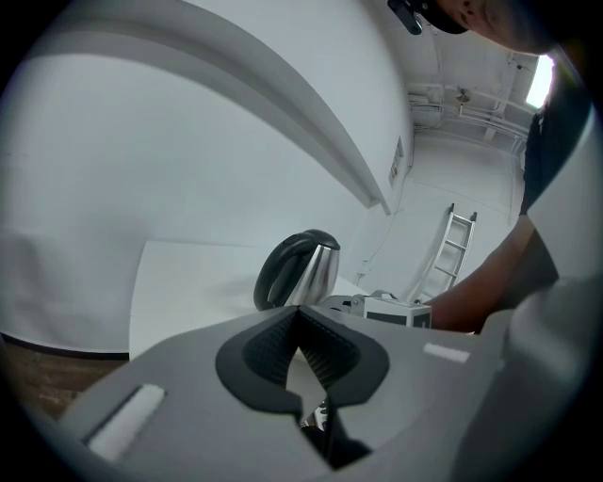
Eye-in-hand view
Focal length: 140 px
Question: When you look at this picture and think about how far things are from the camera, which would you say is nearer, point (331, 280) or point (376, 131)?
Answer: Pretty sure it's point (331, 280).

Question: how far apart point (376, 131) and point (230, 271)
Report lengths in millimetres.
Answer: Around 1183 mm.

Question: Where along the depth axis is point (284, 313), counting from the camera, in millimetres?
Answer: The camera is 94 mm from point (284, 313).

Question: Tell me the distance from the viewpoint to point (237, 114). Report lengths in millimetres.
Answer: It's 388 mm away.

Question: Depth-wise, which is further back, point (377, 128) or point (354, 261)?
Answer: Point (354, 261) is the farther one.

Question: distance from camera to point (230, 271), in millimetres?
Answer: I'd estimate 421 mm.

